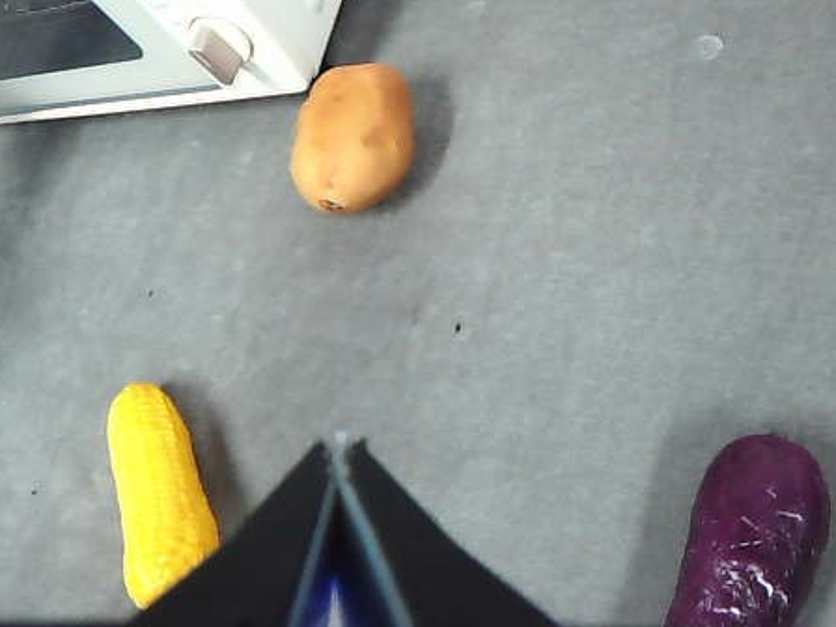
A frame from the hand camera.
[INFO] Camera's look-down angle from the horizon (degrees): 55°
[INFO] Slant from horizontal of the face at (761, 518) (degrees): 10°
